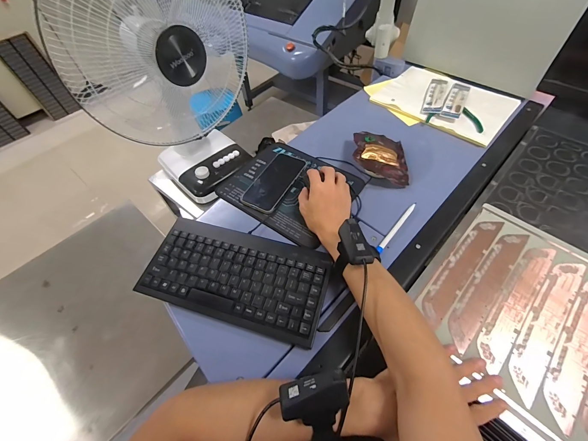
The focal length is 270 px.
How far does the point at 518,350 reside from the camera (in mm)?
369

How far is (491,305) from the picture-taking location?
1.336ft

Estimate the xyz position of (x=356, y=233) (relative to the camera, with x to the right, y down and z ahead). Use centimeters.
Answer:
(8.9, 1.9, 38.3)

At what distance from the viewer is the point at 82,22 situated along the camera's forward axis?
56.9 cm

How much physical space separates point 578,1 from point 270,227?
790 millimetres

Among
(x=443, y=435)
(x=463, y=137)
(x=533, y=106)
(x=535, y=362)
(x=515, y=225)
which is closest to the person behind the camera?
(x=443, y=435)

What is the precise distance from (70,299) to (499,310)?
3.188 feet

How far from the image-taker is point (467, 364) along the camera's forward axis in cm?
35.7

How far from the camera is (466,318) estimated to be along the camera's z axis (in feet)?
1.31

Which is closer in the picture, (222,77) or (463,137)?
(463,137)

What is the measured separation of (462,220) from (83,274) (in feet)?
3.14

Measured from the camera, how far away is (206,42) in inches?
28.06

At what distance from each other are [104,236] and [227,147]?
0.49m

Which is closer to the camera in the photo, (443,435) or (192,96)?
(443,435)

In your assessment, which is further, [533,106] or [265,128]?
[265,128]

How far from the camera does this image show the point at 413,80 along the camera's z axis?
76.8 centimetres

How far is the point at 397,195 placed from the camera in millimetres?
539

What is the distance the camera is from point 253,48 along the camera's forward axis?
1.36 m

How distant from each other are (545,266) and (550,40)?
0.54m

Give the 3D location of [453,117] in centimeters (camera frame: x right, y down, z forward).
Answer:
(38.7, -24.8, 65.3)

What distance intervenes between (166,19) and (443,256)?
2.624 feet

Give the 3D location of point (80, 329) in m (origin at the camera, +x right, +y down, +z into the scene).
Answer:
(-0.535, 0.274, 0.676)

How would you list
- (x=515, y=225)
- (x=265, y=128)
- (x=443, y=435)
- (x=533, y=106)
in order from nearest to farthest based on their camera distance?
(x=443, y=435)
(x=515, y=225)
(x=533, y=106)
(x=265, y=128)
